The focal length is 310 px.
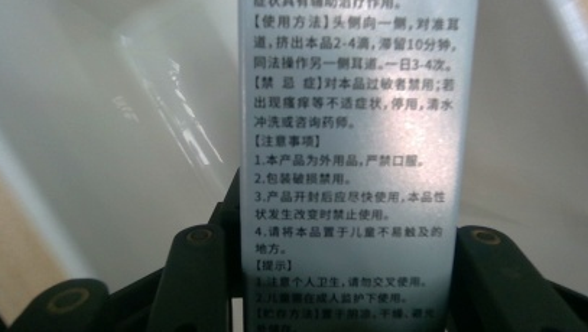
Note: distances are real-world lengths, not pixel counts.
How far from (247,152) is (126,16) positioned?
212 mm

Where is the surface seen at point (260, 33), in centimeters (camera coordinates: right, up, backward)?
(-0.6, 2.6, -6.0)

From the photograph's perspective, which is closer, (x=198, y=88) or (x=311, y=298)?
(x=311, y=298)

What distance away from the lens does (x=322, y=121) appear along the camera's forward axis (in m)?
0.064

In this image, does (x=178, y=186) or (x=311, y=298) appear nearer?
(x=311, y=298)

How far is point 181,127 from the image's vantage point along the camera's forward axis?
22.3cm

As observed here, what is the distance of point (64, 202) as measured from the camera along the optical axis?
22.6 centimetres

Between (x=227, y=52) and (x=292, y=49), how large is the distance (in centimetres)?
17.4

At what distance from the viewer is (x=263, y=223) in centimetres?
6.7

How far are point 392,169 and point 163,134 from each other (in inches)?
7.72

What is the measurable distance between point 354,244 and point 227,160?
170 millimetres

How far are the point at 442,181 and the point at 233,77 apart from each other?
7.21 inches

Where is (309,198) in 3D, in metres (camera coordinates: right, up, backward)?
(0.003, -0.007, -0.066)

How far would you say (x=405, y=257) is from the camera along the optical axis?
0.223 ft

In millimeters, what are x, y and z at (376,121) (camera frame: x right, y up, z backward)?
(17, 9, -64)

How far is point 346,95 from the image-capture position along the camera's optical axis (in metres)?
0.063

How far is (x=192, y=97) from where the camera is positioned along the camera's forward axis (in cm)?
22.1

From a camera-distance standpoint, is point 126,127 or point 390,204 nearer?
point 390,204

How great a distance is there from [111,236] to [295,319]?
209mm

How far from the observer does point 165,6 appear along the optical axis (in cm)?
21.6

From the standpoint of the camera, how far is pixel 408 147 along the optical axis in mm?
65
